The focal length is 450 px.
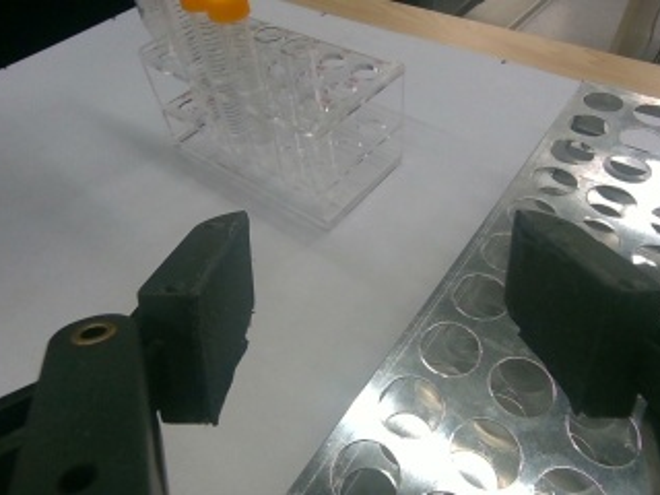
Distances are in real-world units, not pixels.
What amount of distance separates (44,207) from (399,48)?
0.321m

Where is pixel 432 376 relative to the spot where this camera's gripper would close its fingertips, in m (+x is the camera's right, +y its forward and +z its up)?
(0.018, 0.025, -0.033)

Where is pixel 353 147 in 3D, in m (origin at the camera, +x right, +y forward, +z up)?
(0.015, 0.275, 0.061)

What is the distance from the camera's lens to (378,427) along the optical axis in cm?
12.9

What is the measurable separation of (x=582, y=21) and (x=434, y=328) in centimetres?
227.2

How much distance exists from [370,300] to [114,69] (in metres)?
0.354

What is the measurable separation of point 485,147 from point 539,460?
0.242 metres

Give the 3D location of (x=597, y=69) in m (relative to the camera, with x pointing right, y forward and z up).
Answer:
(0.250, 0.406, 0.167)

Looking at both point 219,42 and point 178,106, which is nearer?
point 219,42

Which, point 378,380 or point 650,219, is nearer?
point 378,380

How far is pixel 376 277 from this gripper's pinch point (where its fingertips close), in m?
0.142

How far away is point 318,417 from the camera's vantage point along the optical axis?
0.674ft

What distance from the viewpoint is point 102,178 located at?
328mm

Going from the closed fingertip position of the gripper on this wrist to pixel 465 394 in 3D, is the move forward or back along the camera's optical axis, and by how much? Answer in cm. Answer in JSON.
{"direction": "forward", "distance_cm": 2.0}

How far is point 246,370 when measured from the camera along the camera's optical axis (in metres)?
0.223

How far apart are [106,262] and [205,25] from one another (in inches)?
5.85

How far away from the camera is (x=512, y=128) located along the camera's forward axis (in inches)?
12.86

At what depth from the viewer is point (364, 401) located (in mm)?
134

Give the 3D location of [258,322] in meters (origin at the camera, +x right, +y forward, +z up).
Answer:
(-0.037, 0.240, -0.040)

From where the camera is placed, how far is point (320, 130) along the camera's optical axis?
0.743 ft

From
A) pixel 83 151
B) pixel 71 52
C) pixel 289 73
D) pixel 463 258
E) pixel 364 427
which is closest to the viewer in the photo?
pixel 364 427

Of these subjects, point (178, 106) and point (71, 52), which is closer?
point (178, 106)

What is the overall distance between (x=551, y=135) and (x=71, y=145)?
34.2 centimetres

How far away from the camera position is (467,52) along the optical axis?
1.313 feet

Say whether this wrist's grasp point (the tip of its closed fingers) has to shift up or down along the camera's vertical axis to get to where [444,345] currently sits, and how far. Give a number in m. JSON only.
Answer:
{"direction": "down", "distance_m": 0.025}

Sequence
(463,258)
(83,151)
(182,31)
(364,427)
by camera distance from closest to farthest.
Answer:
(364,427) < (463,258) < (182,31) < (83,151)

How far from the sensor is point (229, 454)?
7.81 inches
